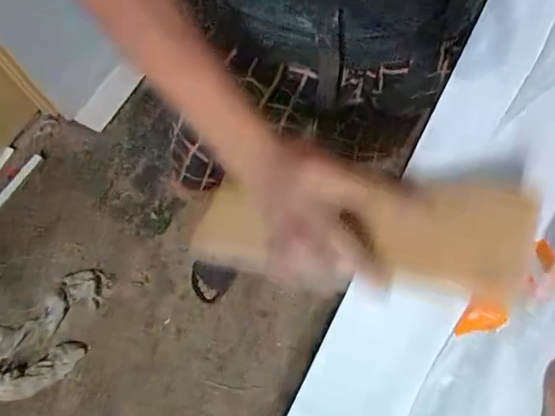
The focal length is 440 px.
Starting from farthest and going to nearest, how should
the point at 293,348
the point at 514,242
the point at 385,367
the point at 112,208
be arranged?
the point at 112,208 → the point at 293,348 → the point at 514,242 → the point at 385,367

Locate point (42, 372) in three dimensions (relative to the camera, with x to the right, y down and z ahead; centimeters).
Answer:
(-60.8, 42.4, 111.8)

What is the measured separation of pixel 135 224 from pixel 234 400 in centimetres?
56.6

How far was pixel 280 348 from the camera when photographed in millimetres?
1158

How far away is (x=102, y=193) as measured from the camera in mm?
1302

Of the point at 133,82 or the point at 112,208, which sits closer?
the point at 112,208

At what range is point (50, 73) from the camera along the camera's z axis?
1.363 metres

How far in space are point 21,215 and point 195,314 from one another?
0.631 m

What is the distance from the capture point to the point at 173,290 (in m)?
1.233

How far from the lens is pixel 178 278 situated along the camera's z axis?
1.248 meters

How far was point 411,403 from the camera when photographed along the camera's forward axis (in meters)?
0.306

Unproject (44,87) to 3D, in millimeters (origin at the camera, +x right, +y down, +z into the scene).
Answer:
(-705, -365, 1319)

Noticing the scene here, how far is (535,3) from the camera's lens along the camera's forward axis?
0.437 meters

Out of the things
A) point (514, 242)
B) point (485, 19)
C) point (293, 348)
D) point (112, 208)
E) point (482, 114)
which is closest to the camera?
point (514, 242)

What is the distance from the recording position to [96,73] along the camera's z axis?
156.1 centimetres

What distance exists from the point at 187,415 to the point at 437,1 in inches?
41.75

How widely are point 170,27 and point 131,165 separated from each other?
3.437 feet

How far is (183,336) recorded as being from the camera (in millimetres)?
1180

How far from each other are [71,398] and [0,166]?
74.2 centimetres

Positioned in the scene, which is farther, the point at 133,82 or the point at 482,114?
the point at 133,82

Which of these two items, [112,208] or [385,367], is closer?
[385,367]

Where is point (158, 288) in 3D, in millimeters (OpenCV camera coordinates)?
(-338, 230, 1239)

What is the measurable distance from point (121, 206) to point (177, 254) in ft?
0.731
